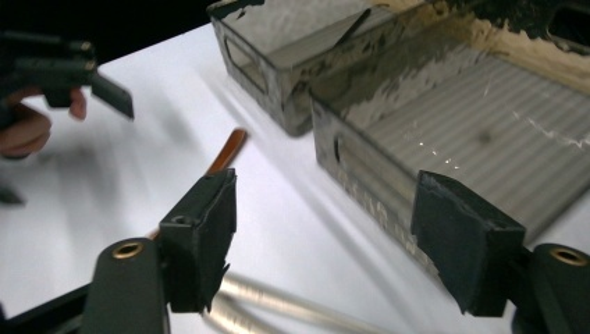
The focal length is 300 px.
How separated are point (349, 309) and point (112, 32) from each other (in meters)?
0.541

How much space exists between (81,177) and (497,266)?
34.0cm

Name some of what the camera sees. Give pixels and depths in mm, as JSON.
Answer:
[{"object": "metal handles", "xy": [277, 306], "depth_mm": 192}]

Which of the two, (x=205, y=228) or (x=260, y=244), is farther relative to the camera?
(x=260, y=244)

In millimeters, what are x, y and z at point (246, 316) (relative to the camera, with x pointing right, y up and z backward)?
(-30, -95, -191)

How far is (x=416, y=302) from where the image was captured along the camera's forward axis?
0.183 meters

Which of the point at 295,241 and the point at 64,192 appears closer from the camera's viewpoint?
the point at 295,241

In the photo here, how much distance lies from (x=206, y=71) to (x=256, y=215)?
23.0 centimetres

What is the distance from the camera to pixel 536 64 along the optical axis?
0.999ft

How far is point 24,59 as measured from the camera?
8.72 inches

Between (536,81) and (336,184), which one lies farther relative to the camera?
(536,81)

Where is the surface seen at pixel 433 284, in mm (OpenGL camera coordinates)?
(87, -74, -189)

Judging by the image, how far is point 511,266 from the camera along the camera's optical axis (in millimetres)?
67

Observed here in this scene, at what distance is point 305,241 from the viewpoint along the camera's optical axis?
0.719 ft

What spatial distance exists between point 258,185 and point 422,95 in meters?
0.187

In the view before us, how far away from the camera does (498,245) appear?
0.216 ft

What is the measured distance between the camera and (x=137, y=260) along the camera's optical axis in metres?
0.062

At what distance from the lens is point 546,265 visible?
6.0 centimetres
